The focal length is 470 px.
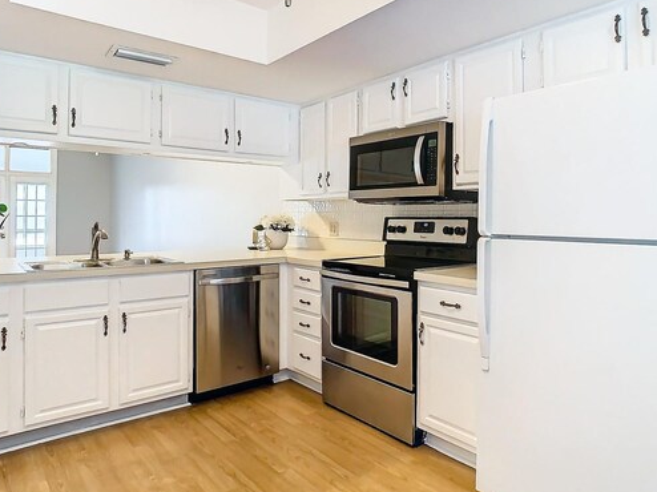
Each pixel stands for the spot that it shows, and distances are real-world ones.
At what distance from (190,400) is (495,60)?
270 cm

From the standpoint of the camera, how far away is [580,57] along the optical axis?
207 centimetres

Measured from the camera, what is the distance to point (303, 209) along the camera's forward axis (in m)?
4.11

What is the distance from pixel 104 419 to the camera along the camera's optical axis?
276 cm

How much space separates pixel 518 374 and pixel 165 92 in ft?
8.95

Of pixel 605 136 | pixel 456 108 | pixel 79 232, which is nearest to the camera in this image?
pixel 605 136

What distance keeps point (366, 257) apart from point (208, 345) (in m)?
1.17

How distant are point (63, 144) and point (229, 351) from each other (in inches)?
64.5

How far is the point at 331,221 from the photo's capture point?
12.7 ft

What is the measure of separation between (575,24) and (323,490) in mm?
2353

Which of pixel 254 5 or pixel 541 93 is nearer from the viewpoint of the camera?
pixel 541 93

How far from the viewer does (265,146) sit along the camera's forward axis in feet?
12.0

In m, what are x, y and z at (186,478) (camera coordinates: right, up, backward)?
(-0.64, -1.05, -2.19)

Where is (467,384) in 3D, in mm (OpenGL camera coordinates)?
(641, -638, -2173)

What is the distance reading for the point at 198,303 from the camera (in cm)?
300

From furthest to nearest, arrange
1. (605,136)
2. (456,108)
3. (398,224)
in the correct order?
(398,224), (456,108), (605,136)

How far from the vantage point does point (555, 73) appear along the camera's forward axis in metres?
2.16

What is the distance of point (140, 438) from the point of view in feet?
8.53

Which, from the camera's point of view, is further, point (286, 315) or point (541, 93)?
point (286, 315)

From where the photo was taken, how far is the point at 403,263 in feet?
8.84

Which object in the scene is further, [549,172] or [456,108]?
[456,108]

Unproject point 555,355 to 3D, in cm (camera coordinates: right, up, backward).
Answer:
(80, -38, -165)

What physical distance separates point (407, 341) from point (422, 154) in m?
1.02
